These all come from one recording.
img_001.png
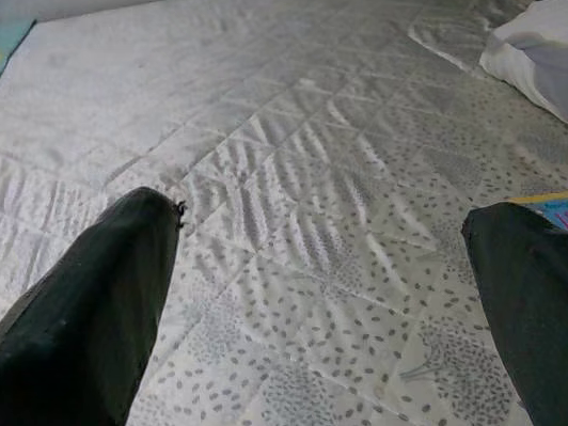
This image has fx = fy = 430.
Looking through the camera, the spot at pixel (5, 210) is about 25.4 inches away.
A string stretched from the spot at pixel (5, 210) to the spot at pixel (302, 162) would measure 17.5 inches.
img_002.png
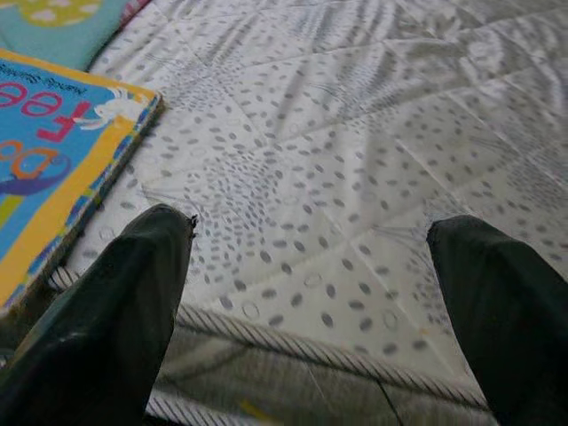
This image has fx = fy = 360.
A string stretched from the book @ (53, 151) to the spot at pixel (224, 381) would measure 7.1 inches.
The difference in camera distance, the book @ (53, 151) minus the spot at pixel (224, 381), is 1.4 inches.
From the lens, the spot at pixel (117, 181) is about 9.5 inches away.
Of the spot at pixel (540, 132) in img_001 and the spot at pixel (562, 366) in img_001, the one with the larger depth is the spot at pixel (540, 132) in img_001.
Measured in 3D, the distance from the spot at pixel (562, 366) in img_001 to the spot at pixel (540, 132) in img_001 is 27.3 inches.
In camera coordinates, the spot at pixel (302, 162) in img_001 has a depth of 25.4 inches.
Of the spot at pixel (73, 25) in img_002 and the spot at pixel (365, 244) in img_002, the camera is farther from the spot at pixel (73, 25) in img_002.
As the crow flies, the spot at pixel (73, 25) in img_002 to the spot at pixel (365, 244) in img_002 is 12.8 inches.
